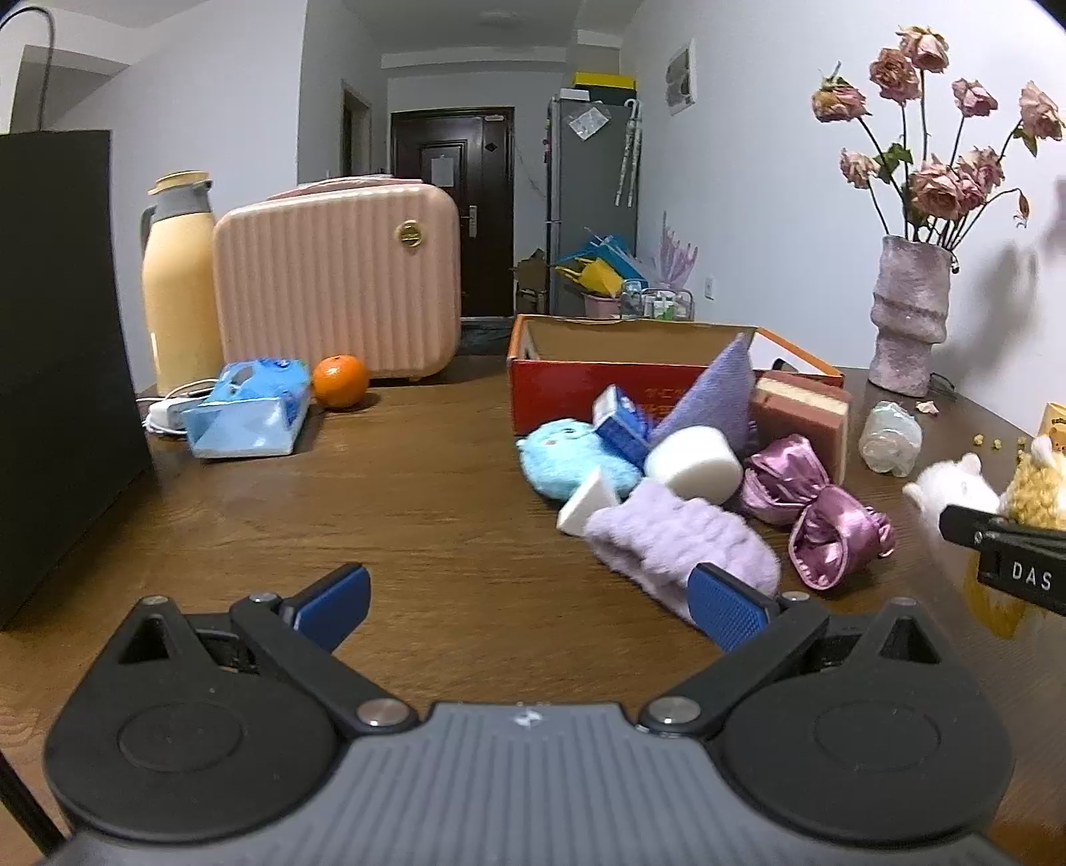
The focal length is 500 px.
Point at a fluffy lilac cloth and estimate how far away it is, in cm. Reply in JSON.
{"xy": [657, 536], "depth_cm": 23.6}
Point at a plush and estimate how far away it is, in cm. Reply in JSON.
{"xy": [560, 455], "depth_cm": 34.0}
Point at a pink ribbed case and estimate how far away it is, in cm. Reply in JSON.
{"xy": [316, 275], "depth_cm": 51.4}
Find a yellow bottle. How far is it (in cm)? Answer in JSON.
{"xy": [179, 224], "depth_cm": 48.9}
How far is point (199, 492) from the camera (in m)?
0.35
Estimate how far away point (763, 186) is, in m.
1.36
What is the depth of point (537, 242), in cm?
457.6
